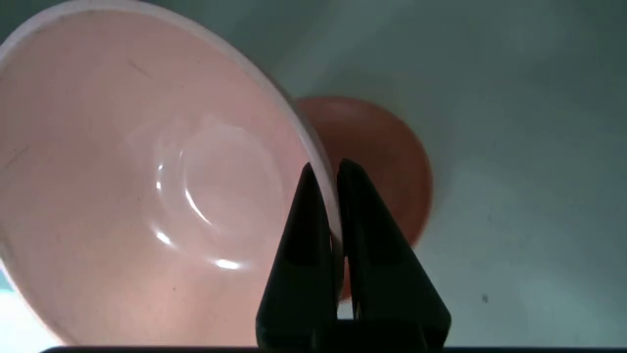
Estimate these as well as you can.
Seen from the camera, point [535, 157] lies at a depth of 19.6 cm.
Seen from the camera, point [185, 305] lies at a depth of 15.9 cm.
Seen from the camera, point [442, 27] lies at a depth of 27.3 cm.
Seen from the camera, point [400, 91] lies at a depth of 25.6 cm.
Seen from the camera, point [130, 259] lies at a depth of 16.2 cm.
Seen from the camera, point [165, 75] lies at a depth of 13.5 cm.
